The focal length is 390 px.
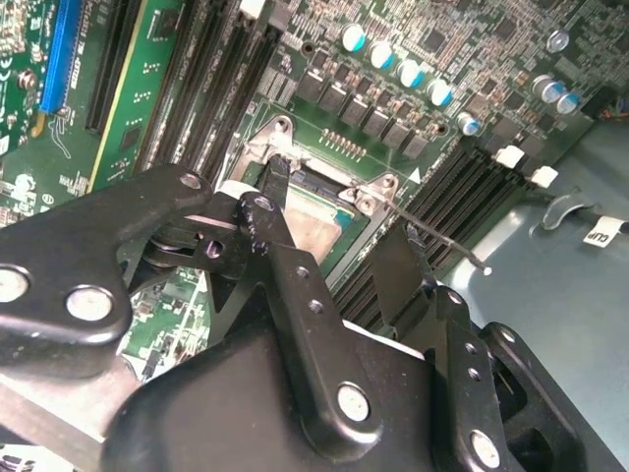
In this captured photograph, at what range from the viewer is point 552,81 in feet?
0.496

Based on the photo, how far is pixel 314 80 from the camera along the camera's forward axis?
15.1 centimetres

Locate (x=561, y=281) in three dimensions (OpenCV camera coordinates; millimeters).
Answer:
(103, 20, 159)

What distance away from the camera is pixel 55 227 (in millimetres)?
67

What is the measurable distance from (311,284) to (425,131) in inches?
4.48

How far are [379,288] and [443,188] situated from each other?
0.070m

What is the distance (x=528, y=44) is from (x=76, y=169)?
0.199 meters

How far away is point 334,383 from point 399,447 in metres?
0.017

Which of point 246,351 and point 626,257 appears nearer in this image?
point 246,351

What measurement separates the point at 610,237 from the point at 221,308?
145mm

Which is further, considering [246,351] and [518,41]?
[518,41]

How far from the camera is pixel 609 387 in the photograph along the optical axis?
0.128 m

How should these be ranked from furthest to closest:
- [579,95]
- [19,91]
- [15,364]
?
[579,95], [19,91], [15,364]

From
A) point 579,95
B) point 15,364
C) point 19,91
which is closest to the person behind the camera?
point 15,364

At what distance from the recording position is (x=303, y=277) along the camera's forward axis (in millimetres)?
83

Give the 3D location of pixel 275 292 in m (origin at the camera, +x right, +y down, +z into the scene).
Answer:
(-0.008, 0.012, 0.080)

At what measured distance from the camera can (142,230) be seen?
79 millimetres

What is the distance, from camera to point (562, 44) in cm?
14.9

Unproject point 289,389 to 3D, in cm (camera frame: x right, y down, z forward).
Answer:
(-0.4, 2.6, 6.5)

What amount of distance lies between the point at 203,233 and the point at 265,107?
0.082m

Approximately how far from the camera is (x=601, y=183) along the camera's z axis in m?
0.157

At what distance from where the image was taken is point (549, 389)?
0.096 metres
